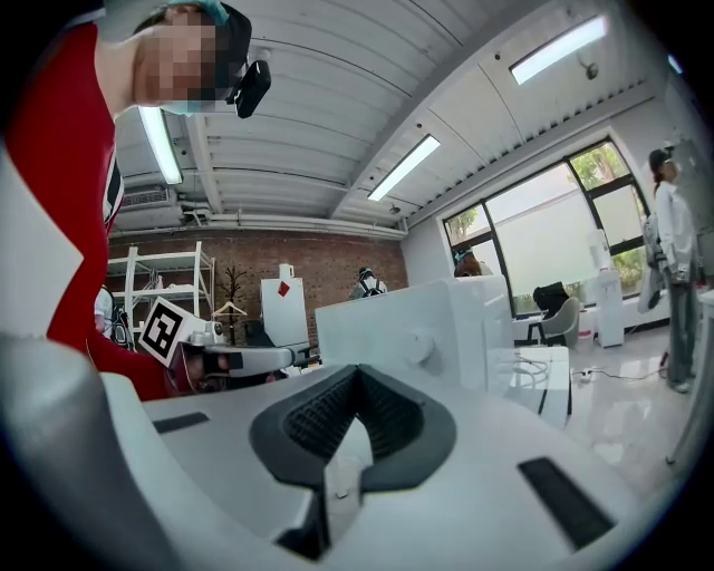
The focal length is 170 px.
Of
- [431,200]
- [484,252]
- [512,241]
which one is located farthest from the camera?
[431,200]

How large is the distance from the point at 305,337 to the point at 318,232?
6.282 ft

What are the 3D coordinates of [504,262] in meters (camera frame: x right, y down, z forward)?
(2.415, -0.342, 2.255)

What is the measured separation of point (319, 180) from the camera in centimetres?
217.0

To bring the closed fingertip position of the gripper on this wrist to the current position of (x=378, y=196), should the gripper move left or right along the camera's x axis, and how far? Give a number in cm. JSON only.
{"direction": "right", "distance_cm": 29.3}

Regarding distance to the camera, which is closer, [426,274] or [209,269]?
[209,269]

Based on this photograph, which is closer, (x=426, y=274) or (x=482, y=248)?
(x=482, y=248)

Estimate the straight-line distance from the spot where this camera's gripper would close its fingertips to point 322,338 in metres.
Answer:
0.399

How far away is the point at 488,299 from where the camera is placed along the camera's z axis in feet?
0.707

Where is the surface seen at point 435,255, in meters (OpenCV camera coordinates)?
(1.550, -0.550, 3.180)

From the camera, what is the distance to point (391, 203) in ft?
9.821

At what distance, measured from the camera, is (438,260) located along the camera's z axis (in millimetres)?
3123

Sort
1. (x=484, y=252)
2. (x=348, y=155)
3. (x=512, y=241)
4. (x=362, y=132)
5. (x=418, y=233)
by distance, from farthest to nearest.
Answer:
(x=418, y=233)
(x=484, y=252)
(x=512, y=241)
(x=348, y=155)
(x=362, y=132)

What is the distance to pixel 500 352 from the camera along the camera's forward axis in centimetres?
22.0

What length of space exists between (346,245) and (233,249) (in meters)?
1.977

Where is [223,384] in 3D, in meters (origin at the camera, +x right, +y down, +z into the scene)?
(-0.174, 0.131, 0.164)

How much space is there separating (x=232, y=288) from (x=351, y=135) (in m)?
2.310

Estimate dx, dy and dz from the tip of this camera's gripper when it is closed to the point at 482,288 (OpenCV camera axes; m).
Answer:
(0.185, -0.046, 0.104)

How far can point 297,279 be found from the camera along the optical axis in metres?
2.095

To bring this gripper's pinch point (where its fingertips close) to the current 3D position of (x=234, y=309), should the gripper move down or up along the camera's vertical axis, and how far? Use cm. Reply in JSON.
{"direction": "down", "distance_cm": 27.5}

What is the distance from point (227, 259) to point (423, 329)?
2918 mm

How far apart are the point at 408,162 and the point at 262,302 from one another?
232.1 cm

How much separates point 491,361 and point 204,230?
3383mm

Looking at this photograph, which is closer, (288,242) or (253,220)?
(253,220)

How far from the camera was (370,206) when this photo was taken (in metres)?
3.032

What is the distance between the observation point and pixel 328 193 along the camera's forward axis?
249.7 cm

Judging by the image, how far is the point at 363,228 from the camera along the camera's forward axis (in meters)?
3.035
